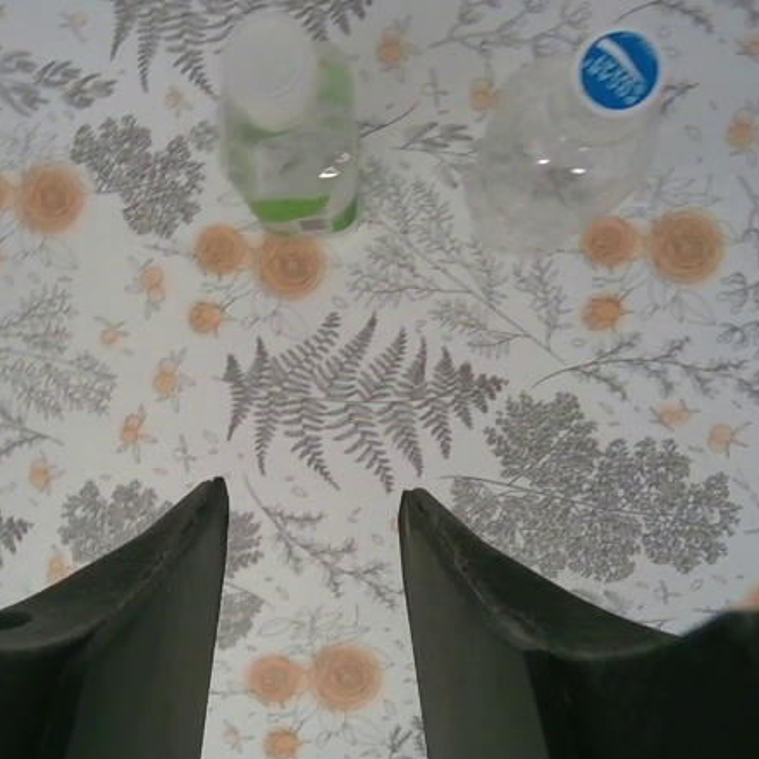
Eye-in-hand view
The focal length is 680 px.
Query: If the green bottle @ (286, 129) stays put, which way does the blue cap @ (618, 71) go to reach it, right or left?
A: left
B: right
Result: A
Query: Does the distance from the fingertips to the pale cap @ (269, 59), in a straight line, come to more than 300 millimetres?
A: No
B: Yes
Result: A
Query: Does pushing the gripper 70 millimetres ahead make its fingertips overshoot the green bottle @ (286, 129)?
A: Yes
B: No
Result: B
